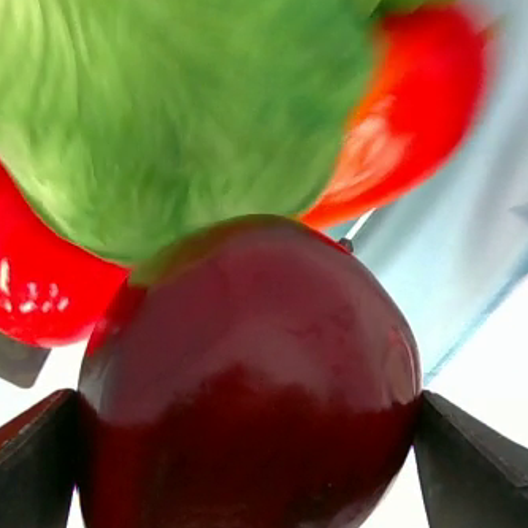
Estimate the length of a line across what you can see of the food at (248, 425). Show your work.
True span ≈ 6.8 cm
Opposite edges: (100, 325), (372, 509)
Span in pixels = √((372 - 100)² + (509 - 325)²) = 328 px
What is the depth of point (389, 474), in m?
0.129
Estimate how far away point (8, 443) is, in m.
0.105
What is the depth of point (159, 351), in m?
0.115
